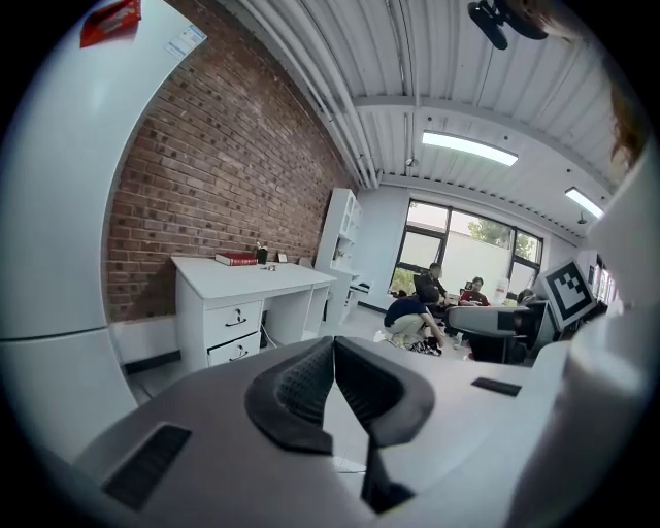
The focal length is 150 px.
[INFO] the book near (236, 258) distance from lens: 0.95 m
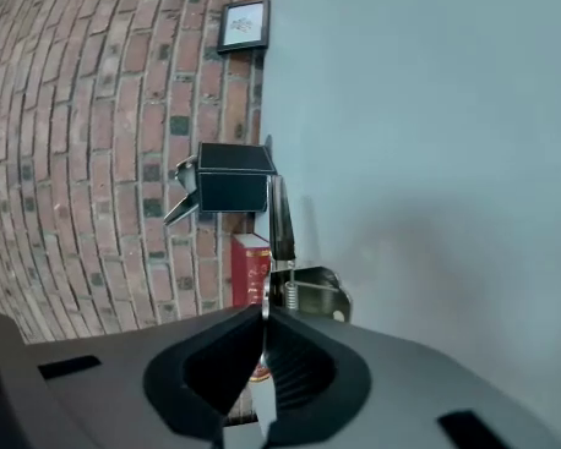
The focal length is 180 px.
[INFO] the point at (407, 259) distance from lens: 0.10 m
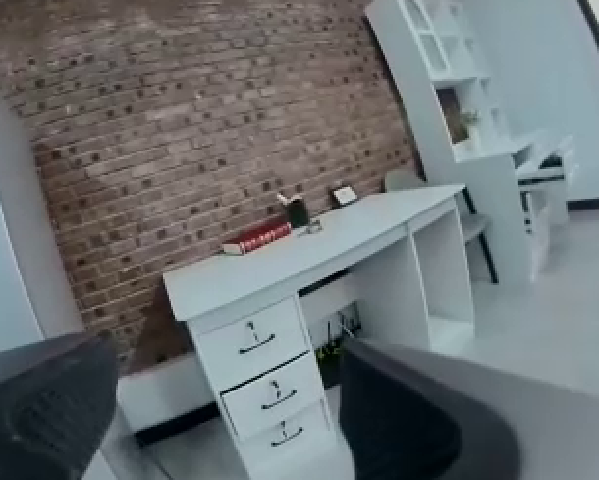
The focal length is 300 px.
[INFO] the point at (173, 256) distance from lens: 1.19 m
